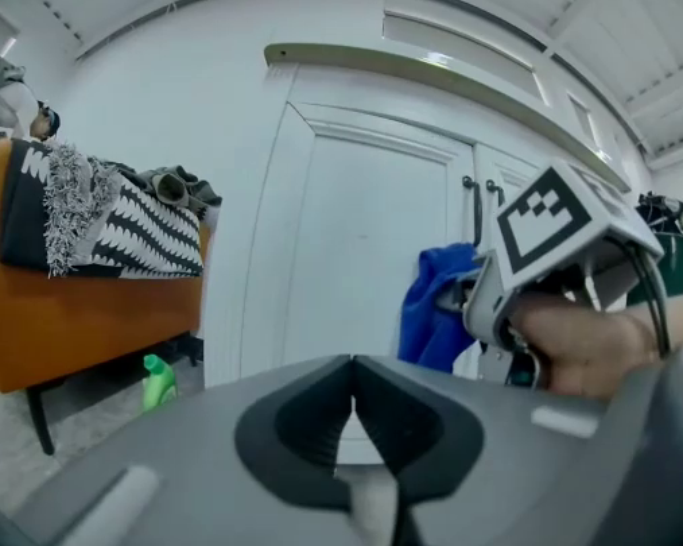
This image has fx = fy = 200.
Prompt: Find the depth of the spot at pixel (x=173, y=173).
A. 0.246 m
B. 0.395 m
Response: B

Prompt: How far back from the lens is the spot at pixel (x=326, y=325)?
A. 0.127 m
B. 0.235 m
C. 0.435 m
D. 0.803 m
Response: B

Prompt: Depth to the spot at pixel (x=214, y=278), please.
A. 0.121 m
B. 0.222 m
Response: B

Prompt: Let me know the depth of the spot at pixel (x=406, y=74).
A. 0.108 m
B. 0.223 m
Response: B

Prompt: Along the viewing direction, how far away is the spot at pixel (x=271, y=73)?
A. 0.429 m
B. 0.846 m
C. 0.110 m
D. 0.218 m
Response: D

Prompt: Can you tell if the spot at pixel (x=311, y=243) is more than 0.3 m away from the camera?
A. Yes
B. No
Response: B

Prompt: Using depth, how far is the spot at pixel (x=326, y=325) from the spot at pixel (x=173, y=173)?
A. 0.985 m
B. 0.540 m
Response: B

